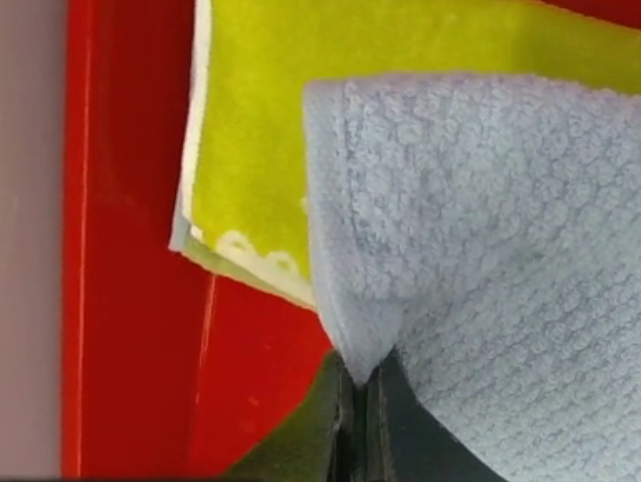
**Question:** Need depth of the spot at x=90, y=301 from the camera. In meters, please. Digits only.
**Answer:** 0.279

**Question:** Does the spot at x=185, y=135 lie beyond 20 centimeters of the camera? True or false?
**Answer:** True

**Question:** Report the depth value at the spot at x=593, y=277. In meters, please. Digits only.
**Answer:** 0.137

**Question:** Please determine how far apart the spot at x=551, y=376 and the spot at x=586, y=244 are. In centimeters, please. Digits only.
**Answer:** 3.0

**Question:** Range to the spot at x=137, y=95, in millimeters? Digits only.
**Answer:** 264

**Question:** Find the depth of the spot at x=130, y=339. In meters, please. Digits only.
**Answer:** 0.307

